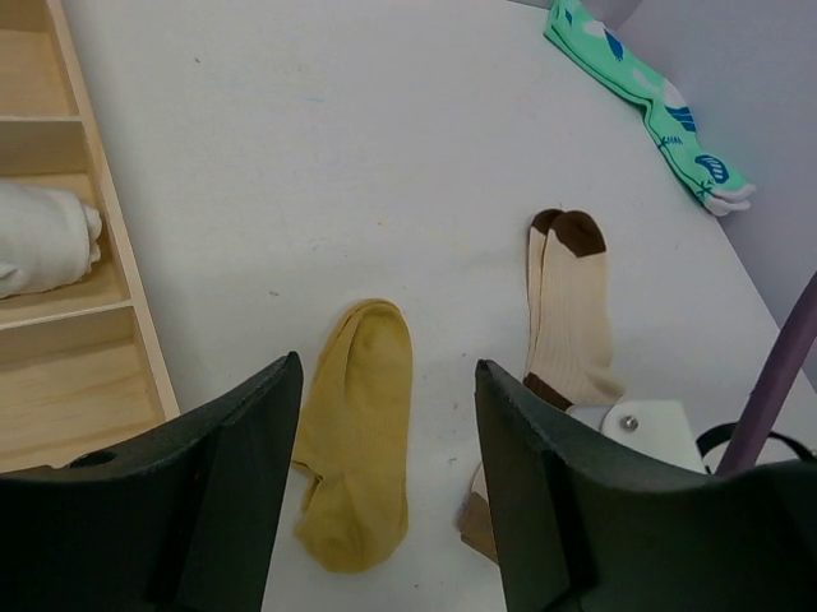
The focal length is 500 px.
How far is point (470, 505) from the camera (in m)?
0.332
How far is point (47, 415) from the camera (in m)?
0.244
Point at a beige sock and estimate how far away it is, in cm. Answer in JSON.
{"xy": [568, 372], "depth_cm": 42.1}
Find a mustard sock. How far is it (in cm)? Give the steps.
Pixel: (352, 427)
Edges: (347, 572), (356, 305)
Span in pixels = sqrt((356 - 347)^2 + (572 - 305)^2) = 267 px
True span: about 15.6 cm
Distance = focal length * true span / span in pixels = 500 * 15.6 / 267 = 29.2 cm
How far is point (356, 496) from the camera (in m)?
0.284
